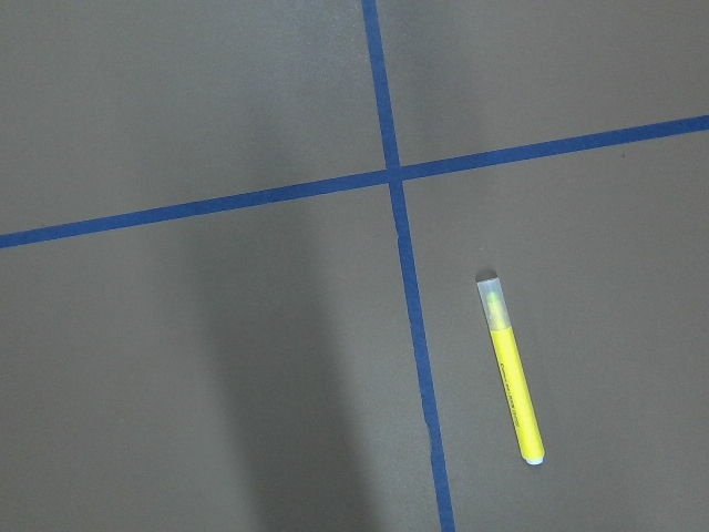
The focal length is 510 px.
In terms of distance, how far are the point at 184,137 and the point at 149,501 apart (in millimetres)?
279

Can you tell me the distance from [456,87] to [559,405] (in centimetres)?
24.0

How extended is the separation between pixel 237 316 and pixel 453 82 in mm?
232

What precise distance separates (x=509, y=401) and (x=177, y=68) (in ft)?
1.13

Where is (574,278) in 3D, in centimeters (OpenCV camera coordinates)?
(15.6, 1.0, 36.4)

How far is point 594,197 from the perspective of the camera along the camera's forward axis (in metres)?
0.36

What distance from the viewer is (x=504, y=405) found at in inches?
14.60

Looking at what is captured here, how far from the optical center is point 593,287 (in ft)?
1.19

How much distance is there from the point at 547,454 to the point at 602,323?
10.3 cm

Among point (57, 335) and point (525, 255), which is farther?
point (57, 335)

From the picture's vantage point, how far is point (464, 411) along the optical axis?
0.37 metres

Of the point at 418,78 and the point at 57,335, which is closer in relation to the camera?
the point at 418,78

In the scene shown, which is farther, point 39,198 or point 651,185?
point 39,198

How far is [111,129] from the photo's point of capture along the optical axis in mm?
383

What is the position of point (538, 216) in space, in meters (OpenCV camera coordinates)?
(0.131, -0.034, 0.364)

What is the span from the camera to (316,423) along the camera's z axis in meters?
0.38

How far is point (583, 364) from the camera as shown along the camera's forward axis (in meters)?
0.37

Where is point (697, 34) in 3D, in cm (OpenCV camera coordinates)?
(23.7, -15.9, 35.2)

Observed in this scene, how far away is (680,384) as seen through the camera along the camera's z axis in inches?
14.22

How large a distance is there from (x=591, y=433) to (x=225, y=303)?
0.28 meters

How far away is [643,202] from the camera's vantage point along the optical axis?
14.11 inches
